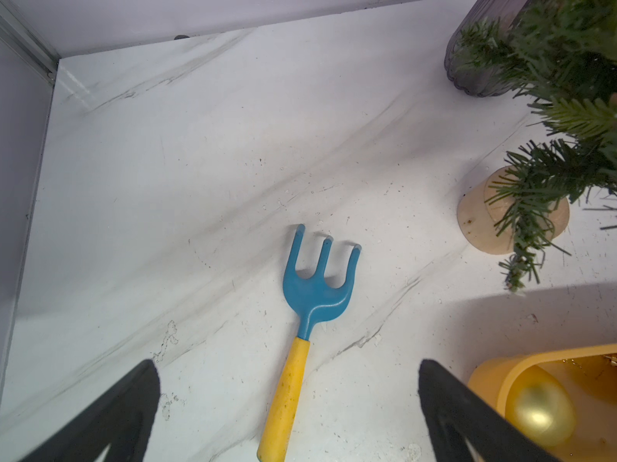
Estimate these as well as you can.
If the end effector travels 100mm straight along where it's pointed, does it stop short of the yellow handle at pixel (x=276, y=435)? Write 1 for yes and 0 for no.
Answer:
0
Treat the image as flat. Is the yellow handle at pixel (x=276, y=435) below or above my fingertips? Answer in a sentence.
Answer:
In the image, the yellow handle at pixel (x=276, y=435) is below the fingertips.
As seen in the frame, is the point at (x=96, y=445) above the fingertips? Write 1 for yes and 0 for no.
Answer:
0.
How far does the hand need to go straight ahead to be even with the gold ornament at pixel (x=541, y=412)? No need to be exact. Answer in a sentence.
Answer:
Moving straight along its axis, the tool tip reaches the level of the gold ornament at pixel (x=541, y=412) after 6cm.
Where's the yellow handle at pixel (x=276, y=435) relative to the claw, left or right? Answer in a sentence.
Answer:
With respect to the fingers, the yellow handle at pixel (x=276, y=435) is located on the left.
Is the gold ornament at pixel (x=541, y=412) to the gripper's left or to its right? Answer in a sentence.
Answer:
The gold ornament at pixel (x=541, y=412) is positioned to the gripper's right.
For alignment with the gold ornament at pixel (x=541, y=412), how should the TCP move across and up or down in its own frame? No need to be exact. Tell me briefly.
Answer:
Go 20cm to the right and 13cm down.
